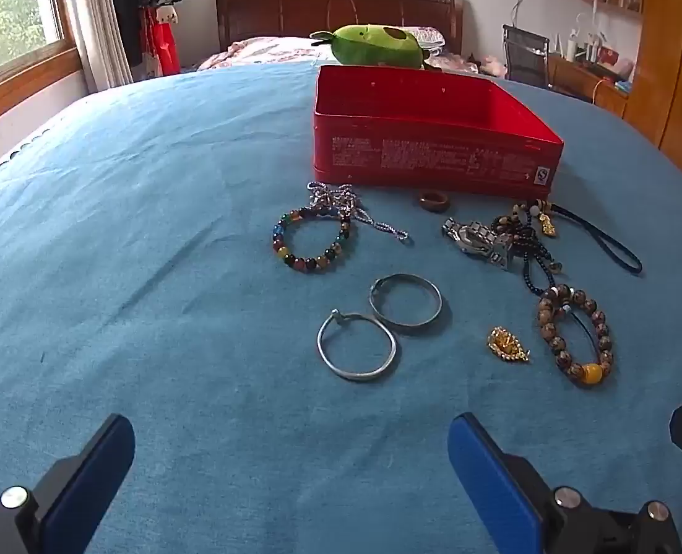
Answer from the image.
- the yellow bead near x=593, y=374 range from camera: 20.0 centimetres
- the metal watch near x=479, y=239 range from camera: 28.4 centimetres
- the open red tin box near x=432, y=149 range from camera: 32.2 centimetres
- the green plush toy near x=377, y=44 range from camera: 63.1 centimetres
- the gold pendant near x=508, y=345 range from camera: 22.0 centimetres
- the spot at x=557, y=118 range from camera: 59.9 centimetres
